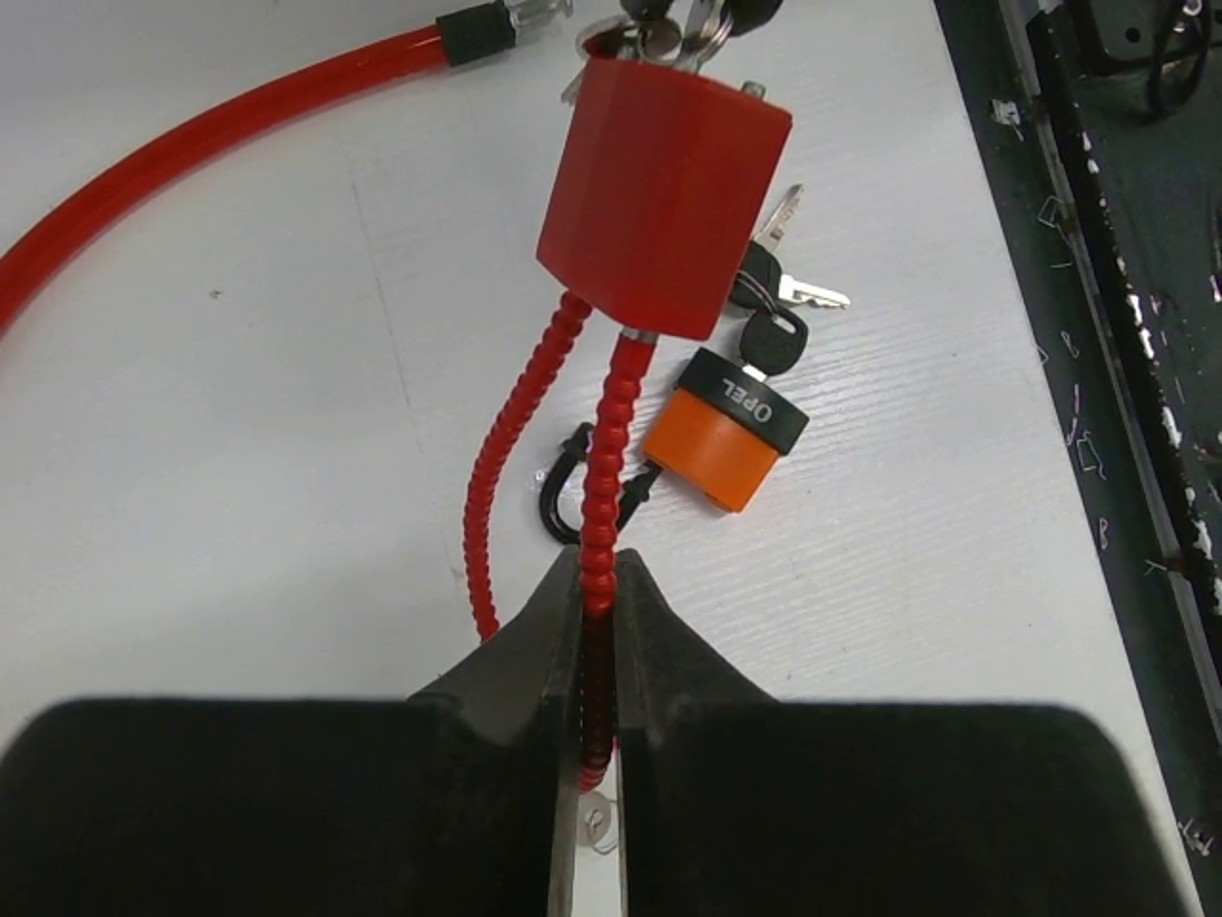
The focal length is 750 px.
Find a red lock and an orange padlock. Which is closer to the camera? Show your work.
Red lock: at (673, 153), depth ≈ 8.9 cm
Orange padlock: at (722, 430), depth ≈ 25.1 cm
Comparison: 8.9 < 25.1
Closer to the camera: red lock
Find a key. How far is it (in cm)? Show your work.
Location: (770, 342)
Edges: (748, 320), (793, 365)
Apparent size = √((793 − 748)² + (365 − 320)²) = 64 px
True size ≈ 2.2 cm
Distance = focal length × true size ÷ apparent size = 750 × 2.2 ÷ 64 = 25.8 cm
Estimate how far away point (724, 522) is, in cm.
27.1
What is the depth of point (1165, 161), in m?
0.298
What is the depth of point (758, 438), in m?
0.253
